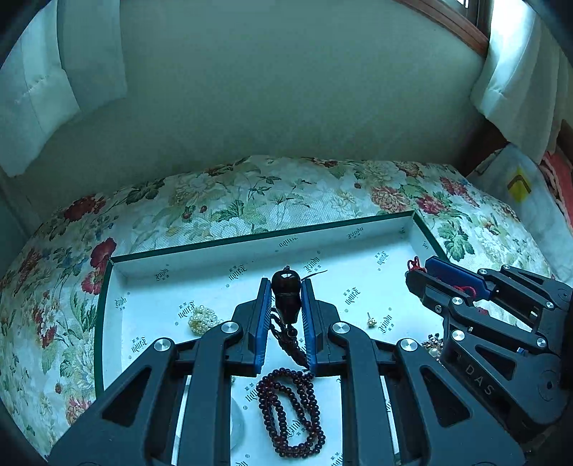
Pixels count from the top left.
The distance between the lens and point column 281, row 120 is 36.5 cm.
The distance between the lens and point column 231, row 285 is 19.2 cm.
The distance between the lens and point column 366, row 323 is 17.4 cm.
The distance between the lens and point column 167, row 255 is 17.7 cm.
